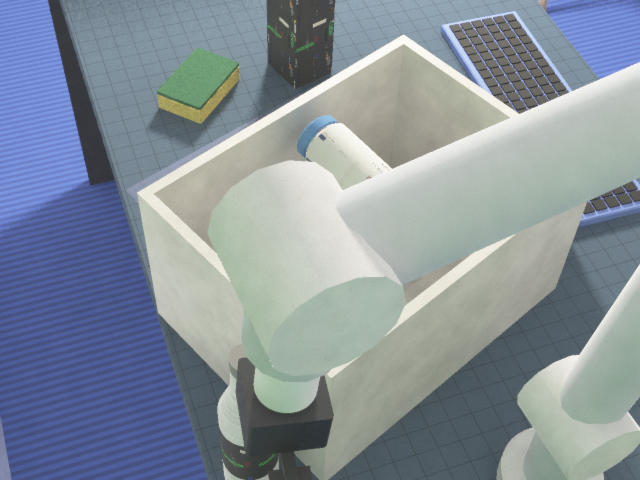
- the camera and the spot at pixel 237,454 more than 130 centimetres apart? (Y/N)
- N
- does the sponge at 198,85 exceed 260 centimetres in distance from the camera
(Y/N)
- N
- At what distance from the camera does the spot at pixel 467,62 appear? No need to be exact. Don't use digits.
- one hundred forty-eight centimetres
